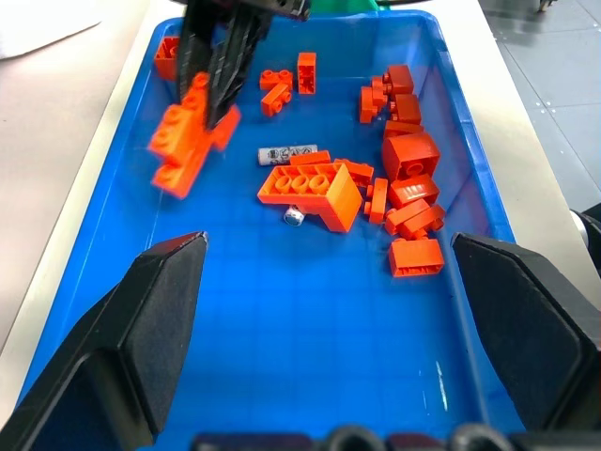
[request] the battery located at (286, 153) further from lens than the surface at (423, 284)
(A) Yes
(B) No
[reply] A
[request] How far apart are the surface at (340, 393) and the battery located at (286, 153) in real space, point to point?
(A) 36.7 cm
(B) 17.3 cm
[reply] B
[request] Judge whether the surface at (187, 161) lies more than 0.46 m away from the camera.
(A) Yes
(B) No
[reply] B
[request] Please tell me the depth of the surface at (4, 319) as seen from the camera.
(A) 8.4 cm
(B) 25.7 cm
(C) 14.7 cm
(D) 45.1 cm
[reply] B
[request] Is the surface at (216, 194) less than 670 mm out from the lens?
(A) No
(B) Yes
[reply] B
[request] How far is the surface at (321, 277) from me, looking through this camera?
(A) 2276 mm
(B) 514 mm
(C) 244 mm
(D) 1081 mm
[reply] C
